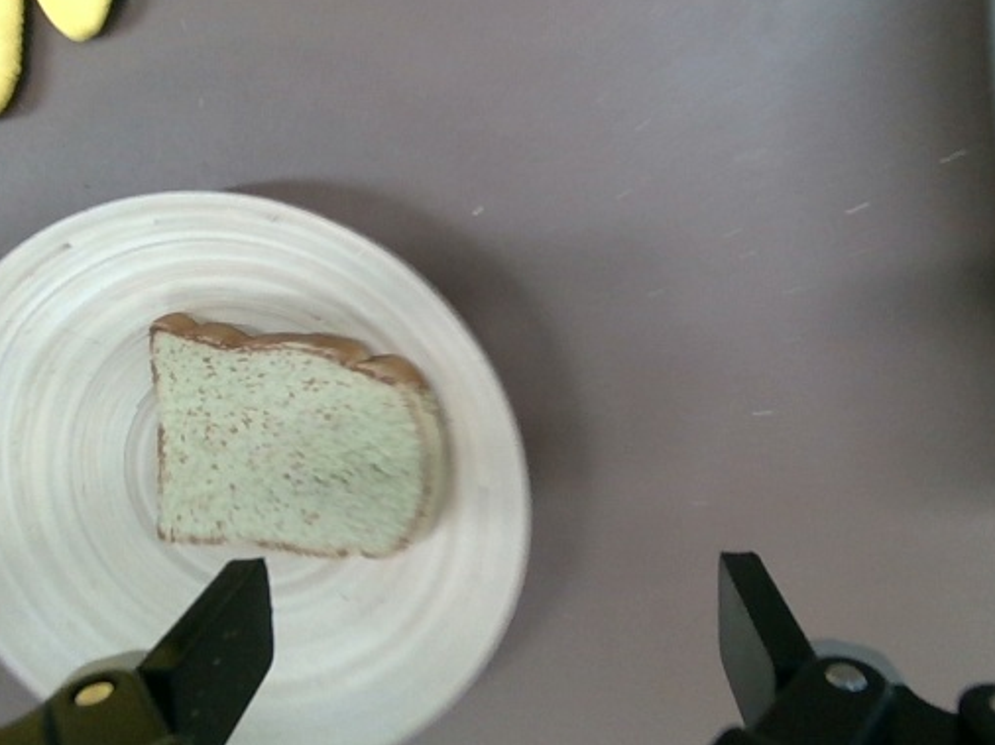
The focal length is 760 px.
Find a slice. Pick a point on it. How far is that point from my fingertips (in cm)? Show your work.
Where the fingertips would meet: pixel (495, 569), depth ≈ 16.4 cm
Slice: pixel (295, 443), depth ≈ 37.2 cm
Ahead = object depth - fingertip depth = 37.2 - 16.4 = 20.8 cm
Right of the fingertips ≈ -11.1 cm
Down from the fingertips ≈ 1.4 cm
Total distance = √(ahead² + right² + down²) = √(20.8² + (-11.1)² + 1.4²) = 23.6 cm
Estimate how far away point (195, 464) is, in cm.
37.9
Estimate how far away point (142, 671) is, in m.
0.114
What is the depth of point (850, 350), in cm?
36.6
